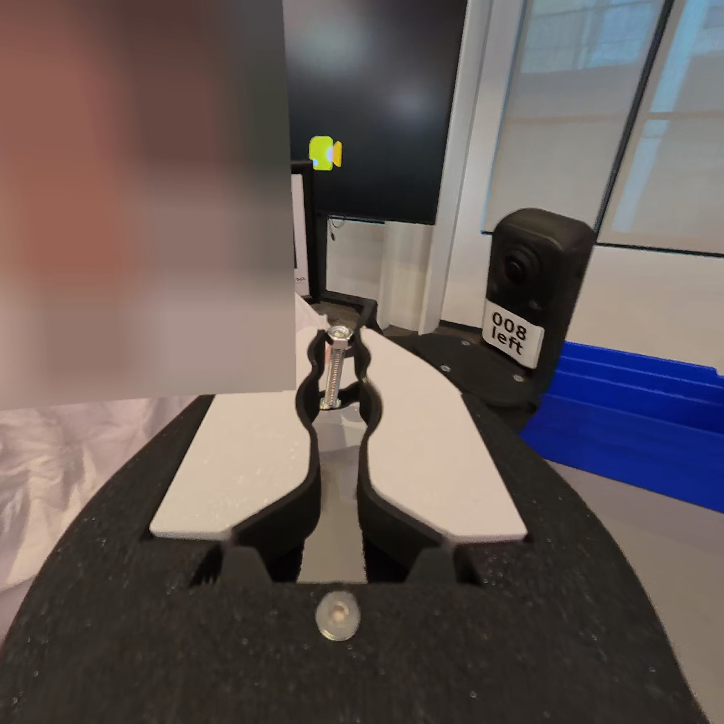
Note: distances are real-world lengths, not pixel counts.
Kindly provide the distance between the spot at pixel <659, 273> and the spot at pixel <433, 397>.
approx. 292.9cm
From this vantage point, how far off is the spot at pixel <512, 400>?
approx. 19.1cm
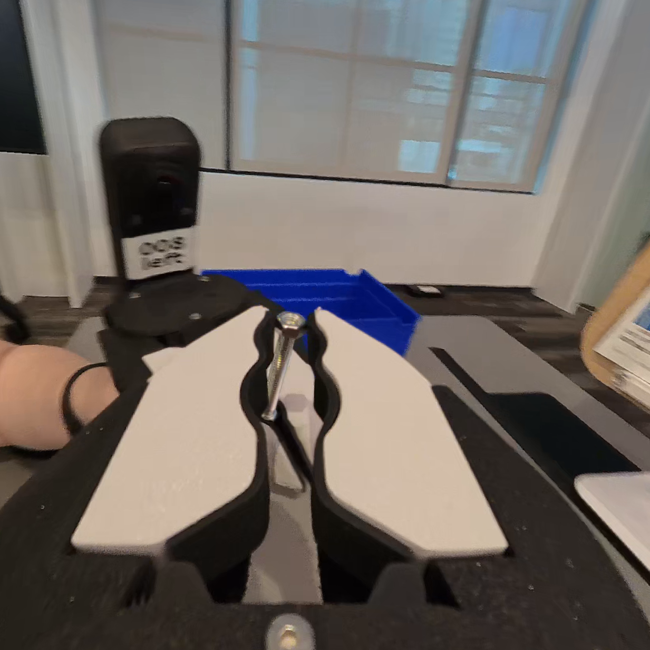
Kindly provide the distance between the blue bin at pixel <357, 300> and the spot at pixel <343, 27>.
approx. 254.6cm
From this vantage point, how far off is the blue bin at pixel <357, 300>?
approx. 76.0cm
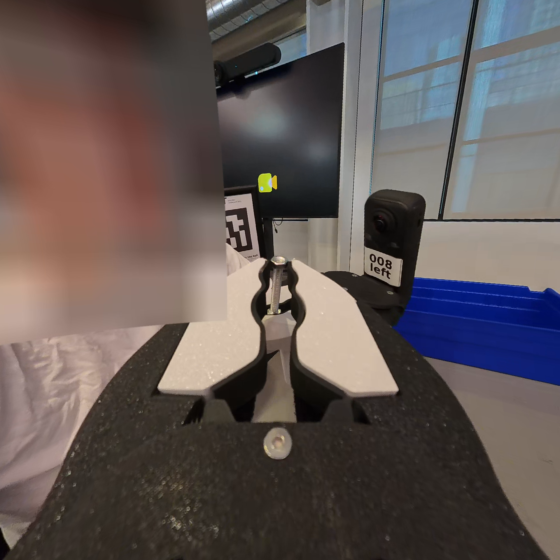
Kindly provide the distance between the dark monitor at pixel <278, 127> and the nut at pixel <273, 311>.
approx. 181.9cm
From this vantage point, how far off is the dark monitor at pixel <278, 127>?
approx. 162.7cm
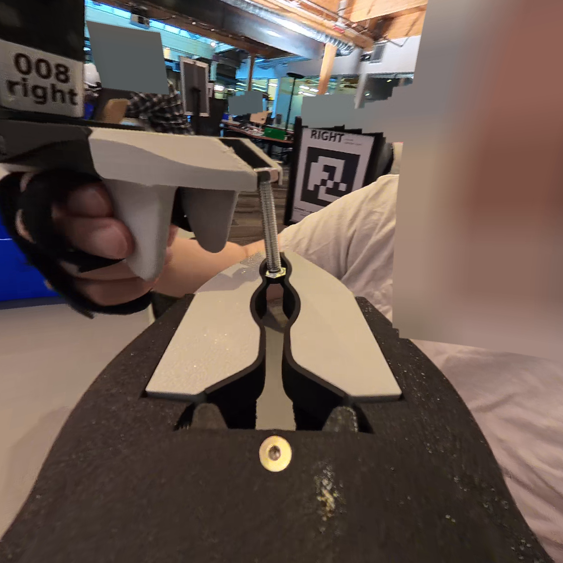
Kindly provide the distance between the black-and-white marker board at pixel <331, 173> and the long silver bolt at pixel <268, 224>.
approx. 67.8cm
From this vantage point, how far off is the spot at pixel <294, 183>?
approx. 77.3cm
